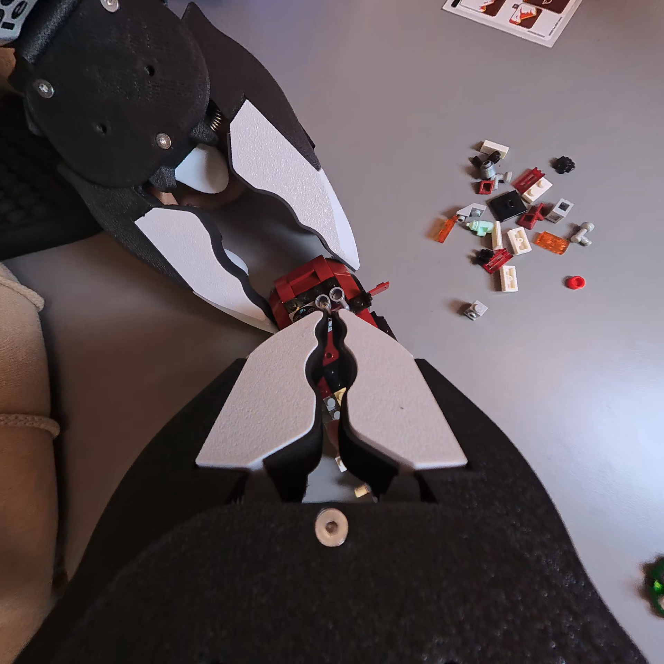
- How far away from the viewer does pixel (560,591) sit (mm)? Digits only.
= 44
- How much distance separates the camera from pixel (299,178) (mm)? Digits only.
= 134
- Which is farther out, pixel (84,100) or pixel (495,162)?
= pixel (495,162)
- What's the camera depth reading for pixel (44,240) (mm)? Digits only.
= 217
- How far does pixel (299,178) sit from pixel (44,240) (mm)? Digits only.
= 225
